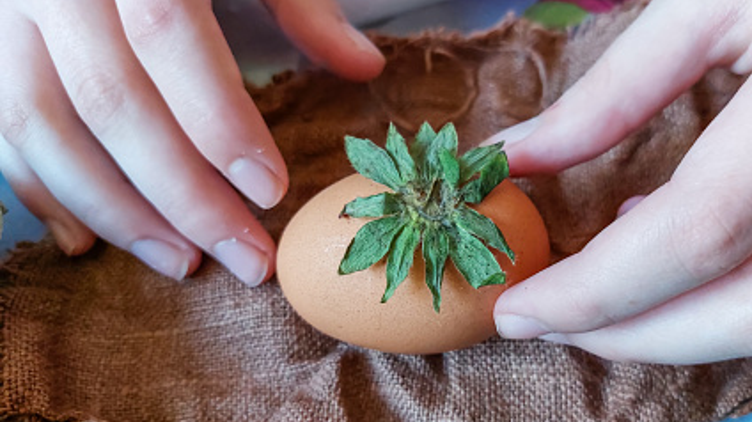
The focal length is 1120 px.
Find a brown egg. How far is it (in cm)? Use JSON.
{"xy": [412, 295], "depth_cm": 23.4}
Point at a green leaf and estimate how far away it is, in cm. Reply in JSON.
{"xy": [435, 261], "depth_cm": 22.8}
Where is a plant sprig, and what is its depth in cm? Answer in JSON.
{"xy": [426, 208], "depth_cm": 23.1}
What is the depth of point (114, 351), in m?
0.260
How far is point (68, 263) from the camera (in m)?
0.269
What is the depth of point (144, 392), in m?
0.255
